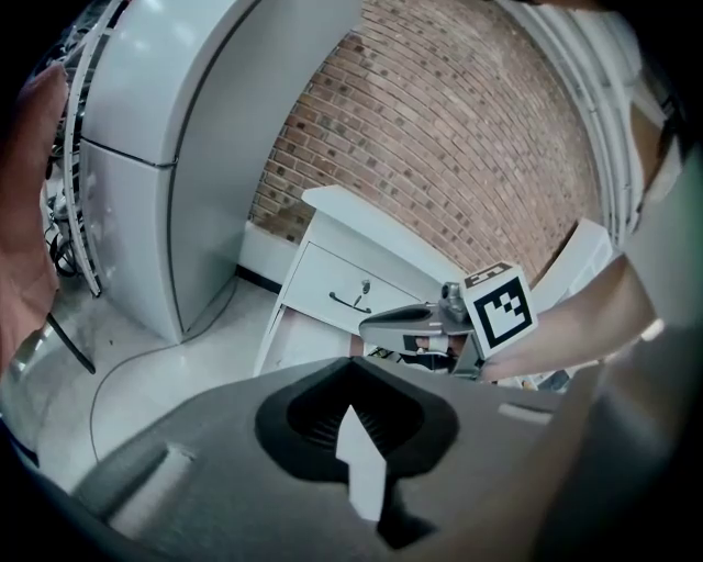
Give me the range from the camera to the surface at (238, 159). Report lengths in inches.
16.3 inches, roughly.
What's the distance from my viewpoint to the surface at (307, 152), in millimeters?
Roughly 636 millimeters.
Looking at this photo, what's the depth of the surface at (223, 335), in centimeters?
Around 63.7 centimeters.
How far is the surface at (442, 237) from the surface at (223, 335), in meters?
I get 1.249 meters.
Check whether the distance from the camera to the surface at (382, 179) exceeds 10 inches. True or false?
true
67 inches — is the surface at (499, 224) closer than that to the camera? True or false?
true
